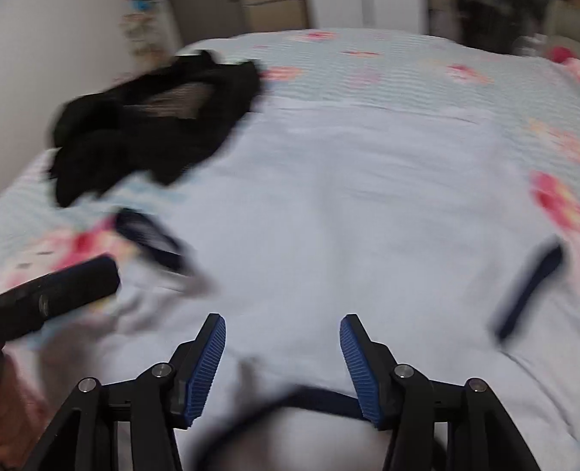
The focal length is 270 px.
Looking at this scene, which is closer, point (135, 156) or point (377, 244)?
point (377, 244)

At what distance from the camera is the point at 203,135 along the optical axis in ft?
1.062

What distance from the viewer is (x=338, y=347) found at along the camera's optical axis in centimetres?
14.4

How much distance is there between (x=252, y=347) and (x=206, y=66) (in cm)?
66.5

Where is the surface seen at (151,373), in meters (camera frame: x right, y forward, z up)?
(-0.044, 0.068, -0.044)

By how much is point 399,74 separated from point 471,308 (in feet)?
1.879

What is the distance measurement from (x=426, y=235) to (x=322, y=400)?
148 millimetres

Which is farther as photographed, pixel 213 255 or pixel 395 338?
pixel 213 255

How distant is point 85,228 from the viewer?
0.874 feet

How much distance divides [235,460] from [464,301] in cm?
17.5

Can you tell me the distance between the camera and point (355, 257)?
19.0 cm

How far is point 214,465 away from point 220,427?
0.025m

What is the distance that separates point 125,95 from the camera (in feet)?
1.426

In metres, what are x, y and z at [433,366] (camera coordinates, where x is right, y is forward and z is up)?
(0.086, 0.126, -0.076)

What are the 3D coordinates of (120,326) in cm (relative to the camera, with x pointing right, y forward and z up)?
(-14.1, 17.7, -7.4)

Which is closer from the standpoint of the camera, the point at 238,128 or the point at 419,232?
the point at 419,232

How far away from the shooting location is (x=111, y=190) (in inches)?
12.52

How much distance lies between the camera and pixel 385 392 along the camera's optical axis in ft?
0.216

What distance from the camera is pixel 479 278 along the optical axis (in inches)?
6.20

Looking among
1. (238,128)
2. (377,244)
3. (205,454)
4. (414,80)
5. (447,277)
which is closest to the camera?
(205,454)

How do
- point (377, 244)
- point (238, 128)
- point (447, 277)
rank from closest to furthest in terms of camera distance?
point (447, 277) → point (377, 244) → point (238, 128)

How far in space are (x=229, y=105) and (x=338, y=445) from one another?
1.380 ft

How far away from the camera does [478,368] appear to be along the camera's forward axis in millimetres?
117
